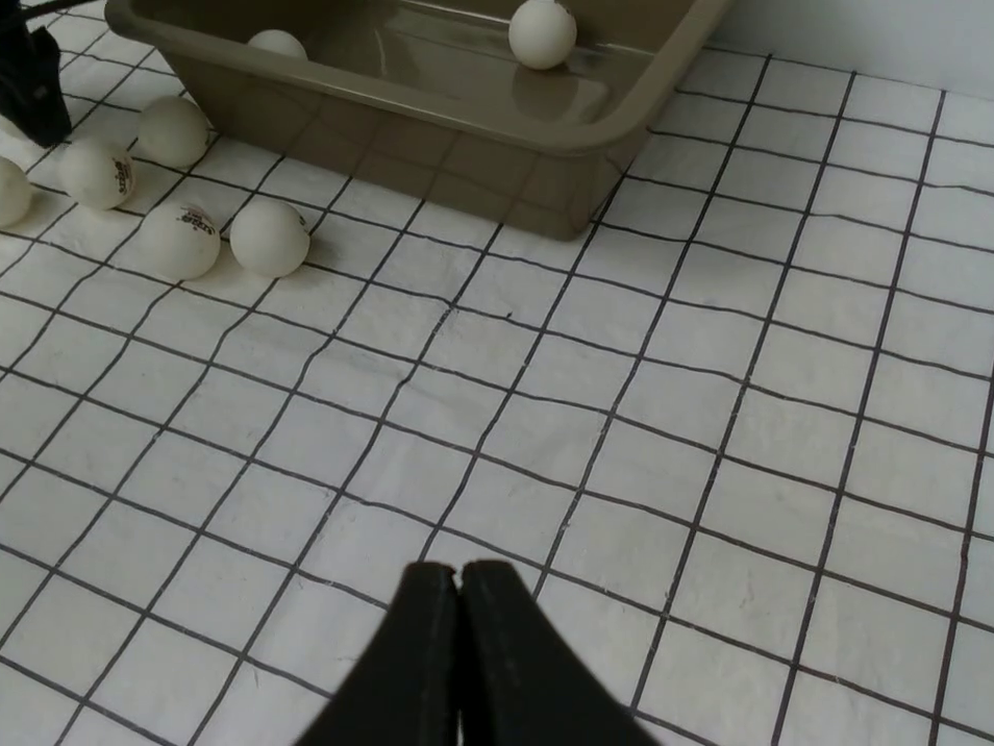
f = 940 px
1. To push the ball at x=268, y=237 off the nearer of the photo's left and right edges, which side of it do I poke, left or right?
right
2. The grid cloth at x=106, y=476 would linger in the frame longest under a pan in which direction, left or right?
left
3. Turn this picture through a full turn: is the ball then on the right or left of it?
left
4. Suppose two grippers wait at opposite side edges of the image. Which one, left or right, has the shorter reach to the grid cloth at x=106, y=476?
left
